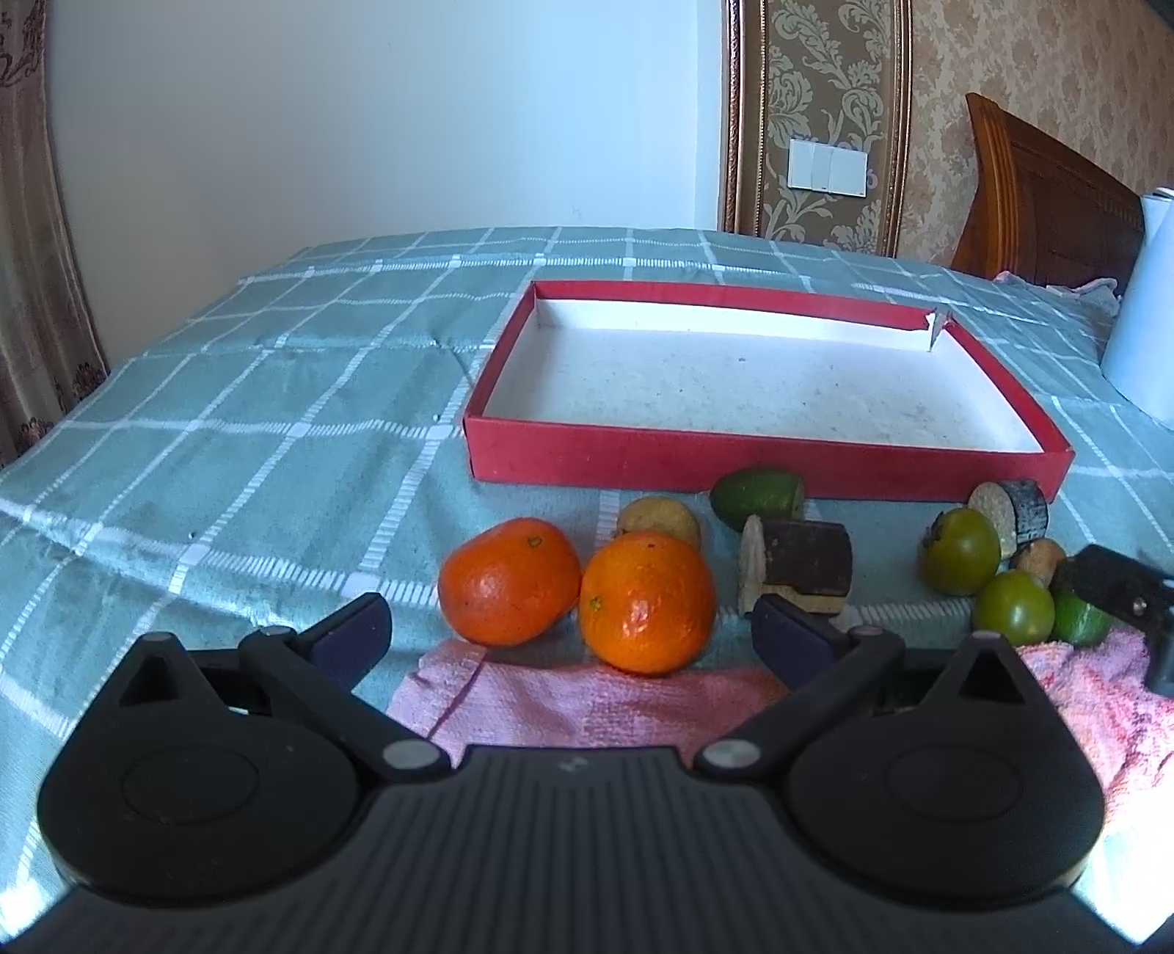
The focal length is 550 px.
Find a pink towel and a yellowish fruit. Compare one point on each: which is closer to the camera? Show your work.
Pink towel: at (462, 700), depth ≈ 14.1 cm
Yellowish fruit: at (662, 514), depth ≈ 19.2 cm
Comparison: 14.1 < 19.2
Closer to the camera: pink towel
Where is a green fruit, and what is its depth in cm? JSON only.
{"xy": [960, 548], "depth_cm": 16.7}
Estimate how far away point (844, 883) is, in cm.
3.6
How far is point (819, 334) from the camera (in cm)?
36.2
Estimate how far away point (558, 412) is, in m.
0.288
